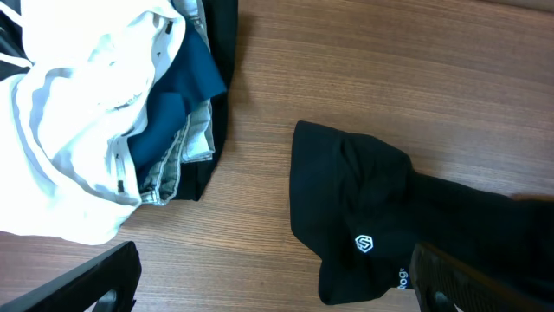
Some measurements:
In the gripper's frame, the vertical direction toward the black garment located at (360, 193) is down.
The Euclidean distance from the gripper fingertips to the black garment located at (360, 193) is 0.276 meters.
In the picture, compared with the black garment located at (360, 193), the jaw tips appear lower.
